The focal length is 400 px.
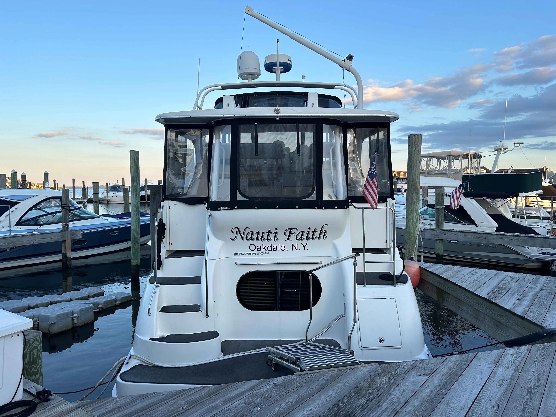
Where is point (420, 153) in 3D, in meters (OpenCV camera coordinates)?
(3.18, -1.23, 9.02)

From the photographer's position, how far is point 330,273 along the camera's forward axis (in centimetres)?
491

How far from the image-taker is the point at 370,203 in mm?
4875

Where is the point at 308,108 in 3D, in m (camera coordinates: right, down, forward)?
(0.38, -1.23, 4.98)

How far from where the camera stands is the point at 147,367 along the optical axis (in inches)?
161

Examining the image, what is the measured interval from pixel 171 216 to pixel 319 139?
2.26 meters

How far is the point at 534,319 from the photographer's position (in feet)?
16.4

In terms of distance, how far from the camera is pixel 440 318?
947 centimetres

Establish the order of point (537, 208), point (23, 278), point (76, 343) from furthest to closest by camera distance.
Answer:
point (537, 208), point (23, 278), point (76, 343)

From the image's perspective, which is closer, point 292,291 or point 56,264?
point 292,291

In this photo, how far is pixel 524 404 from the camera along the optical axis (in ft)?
9.14

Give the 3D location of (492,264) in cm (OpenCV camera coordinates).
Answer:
(770, 202, 1452)

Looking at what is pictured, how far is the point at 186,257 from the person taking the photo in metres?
5.31

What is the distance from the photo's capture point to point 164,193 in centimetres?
559

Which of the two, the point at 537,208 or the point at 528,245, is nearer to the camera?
the point at 528,245

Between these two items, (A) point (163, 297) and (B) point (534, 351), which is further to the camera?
(A) point (163, 297)

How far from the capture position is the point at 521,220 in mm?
16562

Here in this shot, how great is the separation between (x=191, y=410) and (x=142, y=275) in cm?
1173

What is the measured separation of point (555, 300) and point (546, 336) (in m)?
1.76

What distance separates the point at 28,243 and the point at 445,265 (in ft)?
34.7

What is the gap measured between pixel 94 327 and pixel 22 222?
25.0ft

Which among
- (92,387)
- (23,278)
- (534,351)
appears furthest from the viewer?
(23,278)

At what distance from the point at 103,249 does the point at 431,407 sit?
50.5 feet
